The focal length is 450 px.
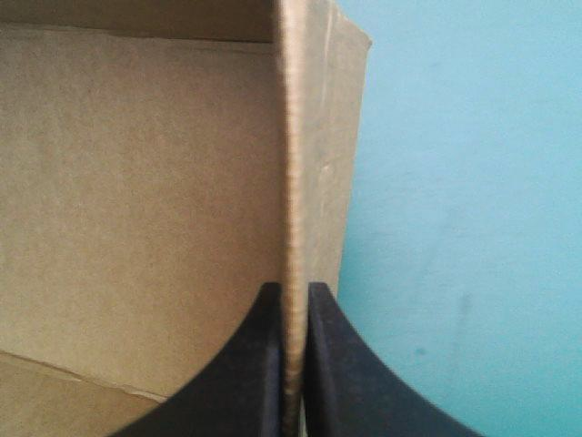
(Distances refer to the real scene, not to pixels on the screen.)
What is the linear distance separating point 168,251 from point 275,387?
0.155 m

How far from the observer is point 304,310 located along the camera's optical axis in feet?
0.326

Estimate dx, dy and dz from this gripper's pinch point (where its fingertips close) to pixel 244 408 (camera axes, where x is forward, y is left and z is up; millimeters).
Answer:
(-57, 8, 2)

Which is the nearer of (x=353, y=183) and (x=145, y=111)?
(x=145, y=111)

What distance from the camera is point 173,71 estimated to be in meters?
0.195

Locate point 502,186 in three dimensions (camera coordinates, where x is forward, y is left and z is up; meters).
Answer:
(0.276, -0.129, 0.007)

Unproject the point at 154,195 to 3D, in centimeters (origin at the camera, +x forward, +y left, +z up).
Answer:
(21.1, 6.4, 0.1)

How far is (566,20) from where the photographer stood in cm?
27.5

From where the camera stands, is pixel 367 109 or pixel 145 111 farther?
pixel 367 109

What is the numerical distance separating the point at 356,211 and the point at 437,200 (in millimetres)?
50

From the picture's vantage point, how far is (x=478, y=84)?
10.90 inches

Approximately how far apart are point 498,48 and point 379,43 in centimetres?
7.2

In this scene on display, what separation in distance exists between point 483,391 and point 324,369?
0.240 m

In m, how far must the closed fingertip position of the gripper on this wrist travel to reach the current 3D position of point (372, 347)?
0.173

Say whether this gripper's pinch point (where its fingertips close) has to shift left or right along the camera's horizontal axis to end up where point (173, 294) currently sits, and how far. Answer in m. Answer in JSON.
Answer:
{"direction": "left", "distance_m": 0.059}

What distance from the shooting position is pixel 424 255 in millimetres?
277

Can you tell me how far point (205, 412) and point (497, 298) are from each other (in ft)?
0.832

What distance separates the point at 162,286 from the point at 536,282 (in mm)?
218

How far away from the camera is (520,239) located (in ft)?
0.902

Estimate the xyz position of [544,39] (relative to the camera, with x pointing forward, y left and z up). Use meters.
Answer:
(0.275, -0.154, 0.096)

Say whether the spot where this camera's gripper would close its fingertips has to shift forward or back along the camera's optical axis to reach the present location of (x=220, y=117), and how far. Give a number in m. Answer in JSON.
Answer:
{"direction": "forward", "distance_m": 0.071}

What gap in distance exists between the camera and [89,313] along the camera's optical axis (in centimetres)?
23.9

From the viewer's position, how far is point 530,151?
275mm

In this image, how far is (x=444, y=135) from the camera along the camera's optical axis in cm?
27.8
